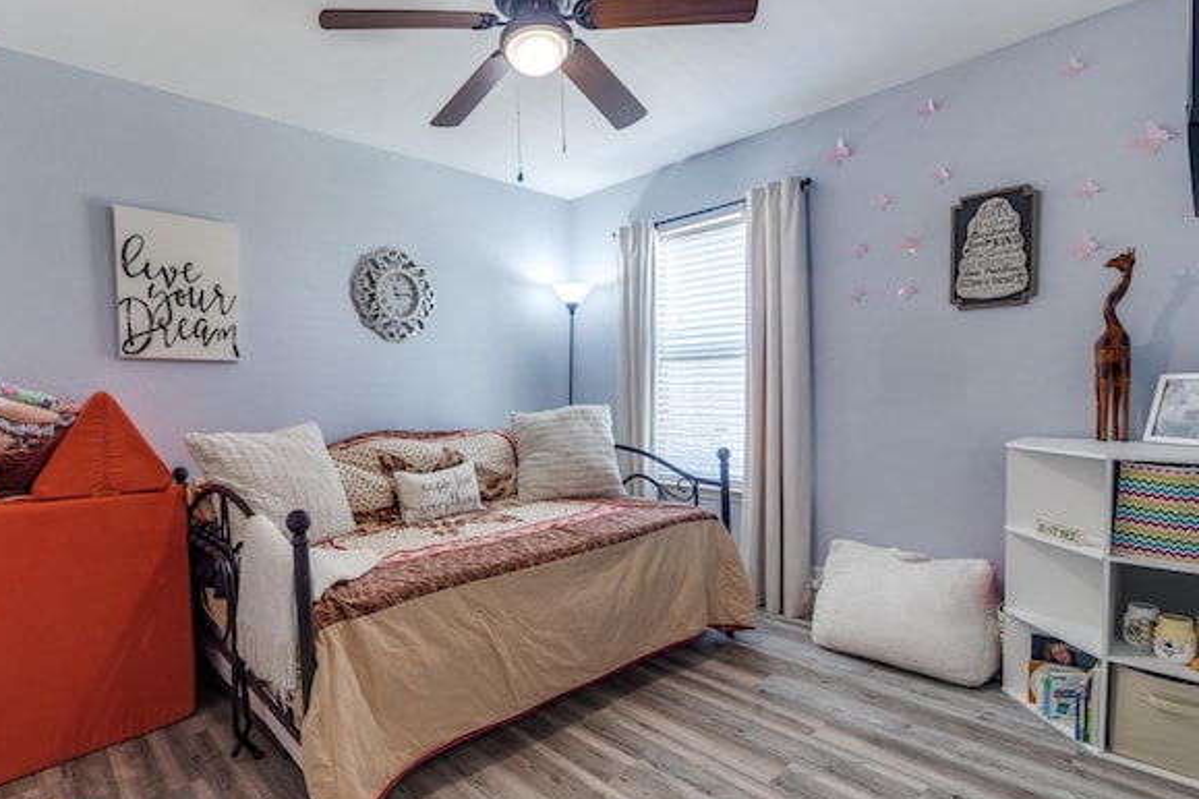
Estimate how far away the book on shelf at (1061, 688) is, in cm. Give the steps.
Edges: (1034, 635), (1089, 741)
Physical size ≈ 39.5 cm
Size in the image = sqrt((1089 - 1034)^2 + (741 - 635)^2) = 119 px
Focal length ≈ 610 px
Depth = focal length * physical size / size in the image = 610 * 39.5 / 119 = 202.5 cm
